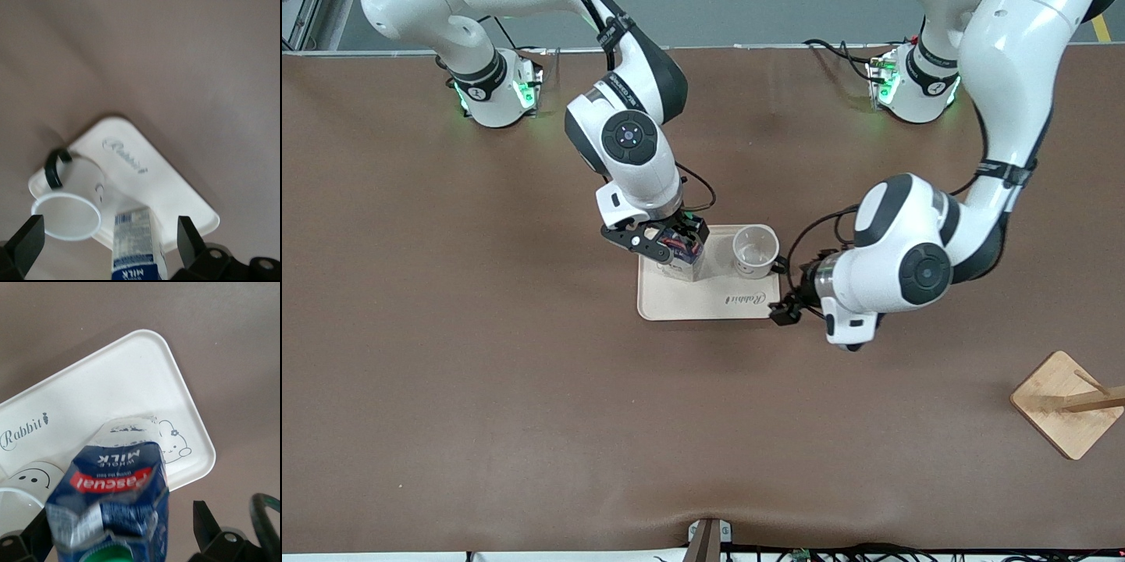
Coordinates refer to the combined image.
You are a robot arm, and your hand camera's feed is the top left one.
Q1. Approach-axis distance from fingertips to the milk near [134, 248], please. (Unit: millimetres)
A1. About 165 mm

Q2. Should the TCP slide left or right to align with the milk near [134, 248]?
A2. Right

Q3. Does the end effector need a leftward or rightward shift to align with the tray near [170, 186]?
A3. Right

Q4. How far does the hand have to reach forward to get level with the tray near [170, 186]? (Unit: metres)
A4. About 0.221 m

